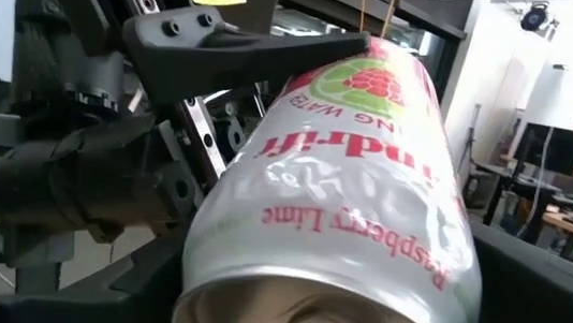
### Which one is more in the foreground, the spot at (385, 149) or the spot at (319, 92)?
spot at (385, 149)

### Give me the depth of the spot at (289, 319). (in inches) Leave out the unit.
2.5

### What's the distance from my viewpoint to the spot at (253, 231), in inches? Leave out the unit.
2.5

### How much distance separates the camera from the spot at (472, 130), in inches? Leave out the unit.
130.5

### Could you estimate how far the spot at (10, 257) is from the camera, in inches? Leave out the unit.
8.2

### Checking: how far is the spot at (391, 113) from my camera right now, in inches? Leave out the unit.
3.5

### What distance is there between the spot at (391, 113) and the spot at (253, 231), in inches? Leave out the unit.
1.9

